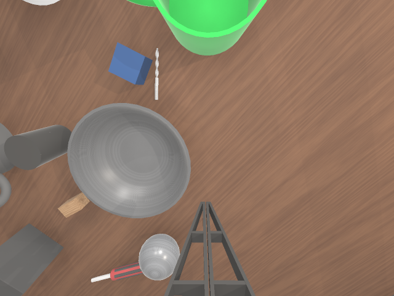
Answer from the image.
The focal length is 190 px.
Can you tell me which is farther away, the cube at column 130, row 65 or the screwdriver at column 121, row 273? screwdriver
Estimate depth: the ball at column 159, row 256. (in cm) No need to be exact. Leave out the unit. 24
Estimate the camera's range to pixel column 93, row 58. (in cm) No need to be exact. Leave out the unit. 22
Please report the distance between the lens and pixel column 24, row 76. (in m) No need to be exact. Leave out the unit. 0.23
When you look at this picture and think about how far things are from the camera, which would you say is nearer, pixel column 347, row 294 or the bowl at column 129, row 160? bowl at column 129, row 160
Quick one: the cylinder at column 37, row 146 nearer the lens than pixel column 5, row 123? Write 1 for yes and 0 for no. 1
